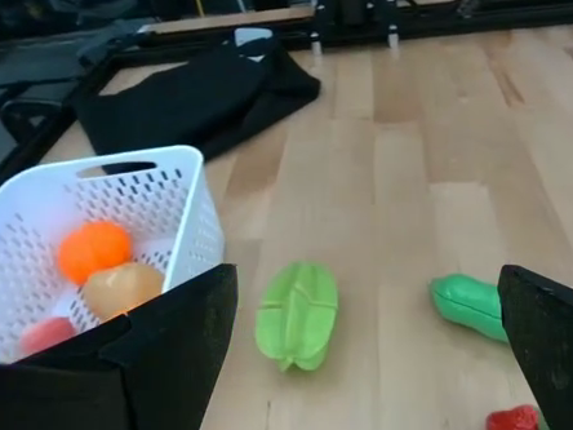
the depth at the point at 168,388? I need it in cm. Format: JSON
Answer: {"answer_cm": 7.5}
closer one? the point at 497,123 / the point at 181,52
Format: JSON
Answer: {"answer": "point at 497,123"}
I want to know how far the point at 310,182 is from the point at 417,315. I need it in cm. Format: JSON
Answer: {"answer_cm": 16.7}
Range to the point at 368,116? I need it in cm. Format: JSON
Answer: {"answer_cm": 45.2}
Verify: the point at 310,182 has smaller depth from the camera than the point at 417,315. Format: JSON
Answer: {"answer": false}
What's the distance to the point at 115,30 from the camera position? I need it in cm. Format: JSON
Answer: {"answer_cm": 305.9}
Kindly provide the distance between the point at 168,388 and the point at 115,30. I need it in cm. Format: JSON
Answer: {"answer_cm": 347.2}
